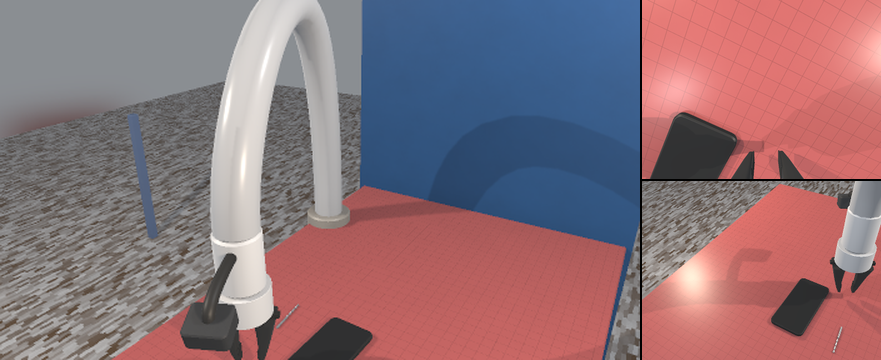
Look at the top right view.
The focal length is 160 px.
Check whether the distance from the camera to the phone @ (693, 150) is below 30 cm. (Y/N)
Y
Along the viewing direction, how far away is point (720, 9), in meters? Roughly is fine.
0.14 m
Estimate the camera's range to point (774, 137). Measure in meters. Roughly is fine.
0.17 m
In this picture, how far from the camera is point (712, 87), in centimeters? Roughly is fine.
16 cm
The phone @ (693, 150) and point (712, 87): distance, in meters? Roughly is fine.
0.07 m
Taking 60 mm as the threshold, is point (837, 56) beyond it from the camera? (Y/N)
Y
